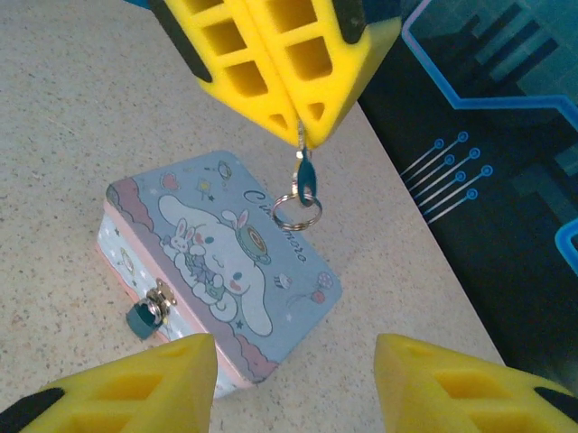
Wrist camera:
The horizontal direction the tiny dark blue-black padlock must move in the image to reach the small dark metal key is right.
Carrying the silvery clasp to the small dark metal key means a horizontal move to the right in the frame.
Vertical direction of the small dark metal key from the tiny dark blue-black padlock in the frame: up
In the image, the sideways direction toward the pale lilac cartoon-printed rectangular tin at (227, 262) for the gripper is left.
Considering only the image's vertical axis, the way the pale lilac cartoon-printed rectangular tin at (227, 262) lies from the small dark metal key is down.
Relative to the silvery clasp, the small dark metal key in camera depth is closer.
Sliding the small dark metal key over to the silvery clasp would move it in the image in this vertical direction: down.
